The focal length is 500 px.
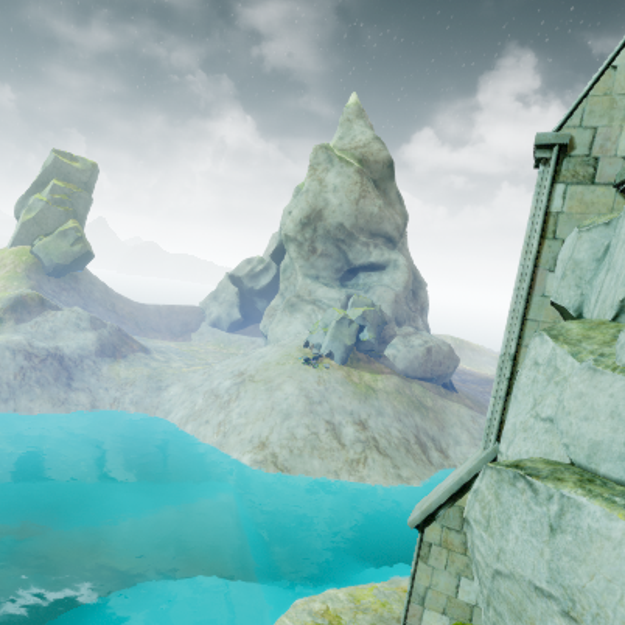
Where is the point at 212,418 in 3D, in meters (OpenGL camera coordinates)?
(-8.06, -8.49, -37.81)

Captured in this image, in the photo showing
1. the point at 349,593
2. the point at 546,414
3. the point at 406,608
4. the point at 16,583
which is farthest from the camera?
the point at 16,583

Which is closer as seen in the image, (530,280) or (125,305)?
(530,280)

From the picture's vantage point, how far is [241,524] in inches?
1161

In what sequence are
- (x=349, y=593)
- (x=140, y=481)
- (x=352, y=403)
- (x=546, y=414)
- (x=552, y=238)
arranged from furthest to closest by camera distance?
(x=352, y=403), (x=140, y=481), (x=349, y=593), (x=552, y=238), (x=546, y=414)

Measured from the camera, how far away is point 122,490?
30.3m

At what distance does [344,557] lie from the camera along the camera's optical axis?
92.4 ft

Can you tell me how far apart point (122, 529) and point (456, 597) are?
25137 millimetres

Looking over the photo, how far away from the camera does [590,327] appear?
4.34 m

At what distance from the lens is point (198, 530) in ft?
95.5

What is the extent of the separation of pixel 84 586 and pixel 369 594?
50.9 feet

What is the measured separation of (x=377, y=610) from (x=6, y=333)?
126ft

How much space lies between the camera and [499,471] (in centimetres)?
254

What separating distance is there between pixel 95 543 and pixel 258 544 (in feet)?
32.4

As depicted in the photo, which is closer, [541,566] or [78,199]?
[541,566]

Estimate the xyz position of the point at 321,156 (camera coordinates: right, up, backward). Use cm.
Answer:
(41, 1620, -5468)

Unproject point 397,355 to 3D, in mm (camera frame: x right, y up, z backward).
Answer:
(7154, -4047, -45483)

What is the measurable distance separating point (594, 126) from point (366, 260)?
1782 inches

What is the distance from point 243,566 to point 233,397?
46.3ft

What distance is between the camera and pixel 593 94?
26.5 ft

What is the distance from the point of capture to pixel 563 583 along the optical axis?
2.03 metres

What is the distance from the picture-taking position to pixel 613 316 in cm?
436

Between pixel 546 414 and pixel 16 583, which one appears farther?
pixel 16 583
